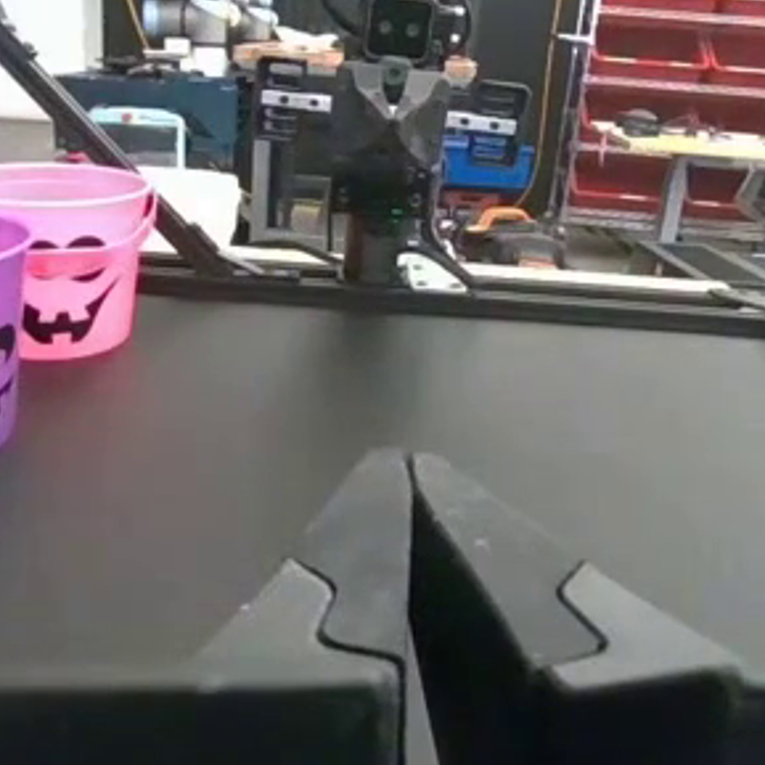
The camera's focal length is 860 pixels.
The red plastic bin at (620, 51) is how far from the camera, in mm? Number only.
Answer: 3923
